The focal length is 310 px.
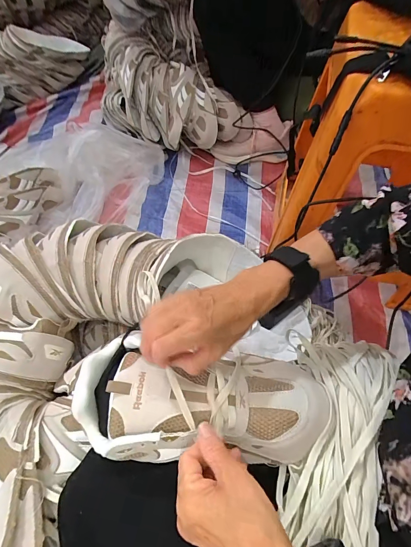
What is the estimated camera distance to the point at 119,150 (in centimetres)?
87.8

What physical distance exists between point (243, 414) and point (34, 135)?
1.102 meters

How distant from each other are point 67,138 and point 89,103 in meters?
0.256

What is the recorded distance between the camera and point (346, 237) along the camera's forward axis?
313 mm

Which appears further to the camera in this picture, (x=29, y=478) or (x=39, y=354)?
(x=39, y=354)

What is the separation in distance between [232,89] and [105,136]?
0.518 m

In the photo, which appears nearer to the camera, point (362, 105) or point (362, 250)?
point (362, 250)

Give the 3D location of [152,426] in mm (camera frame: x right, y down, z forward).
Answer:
(-53, 154, 307)

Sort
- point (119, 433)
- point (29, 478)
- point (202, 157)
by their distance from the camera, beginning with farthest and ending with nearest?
point (202, 157), point (29, 478), point (119, 433)

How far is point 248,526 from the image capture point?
21.3cm

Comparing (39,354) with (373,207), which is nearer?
(373,207)

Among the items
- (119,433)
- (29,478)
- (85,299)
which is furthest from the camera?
(85,299)

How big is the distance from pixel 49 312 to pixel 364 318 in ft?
2.275

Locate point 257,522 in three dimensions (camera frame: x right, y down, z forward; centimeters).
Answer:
(3.6, 17.5, 21.4)

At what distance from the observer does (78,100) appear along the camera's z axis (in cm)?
107.8

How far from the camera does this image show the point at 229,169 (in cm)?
96.6

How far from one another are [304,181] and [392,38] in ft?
0.796

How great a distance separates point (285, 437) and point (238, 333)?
117 mm

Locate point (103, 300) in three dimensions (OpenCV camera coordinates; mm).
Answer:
(-163, 44, 487)

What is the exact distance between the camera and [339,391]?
1.069 ft

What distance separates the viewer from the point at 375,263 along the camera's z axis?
32.4 cm

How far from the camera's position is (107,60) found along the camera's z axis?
0.926 meters

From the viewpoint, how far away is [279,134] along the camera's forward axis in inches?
36.49
